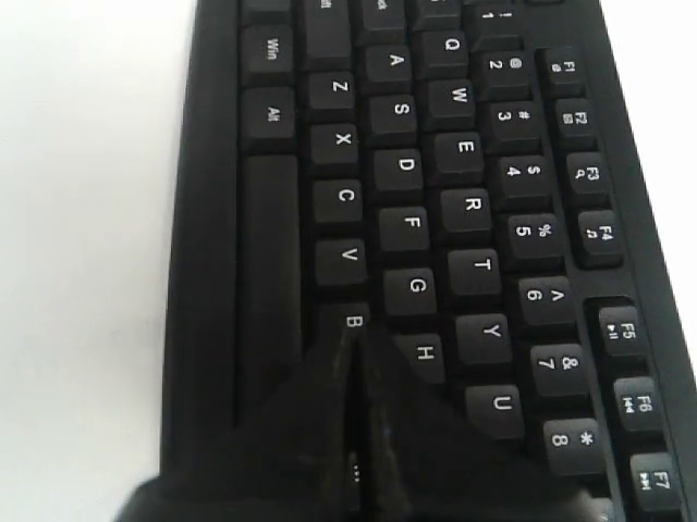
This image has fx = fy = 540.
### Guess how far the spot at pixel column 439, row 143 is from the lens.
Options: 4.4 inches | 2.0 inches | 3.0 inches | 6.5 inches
6.5 inches

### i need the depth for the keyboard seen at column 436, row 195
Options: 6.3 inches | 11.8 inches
6.3 inches

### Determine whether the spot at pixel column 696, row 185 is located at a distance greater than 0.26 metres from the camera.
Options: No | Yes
No

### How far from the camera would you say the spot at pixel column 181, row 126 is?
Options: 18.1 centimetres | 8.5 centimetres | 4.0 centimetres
18.1 centimetres

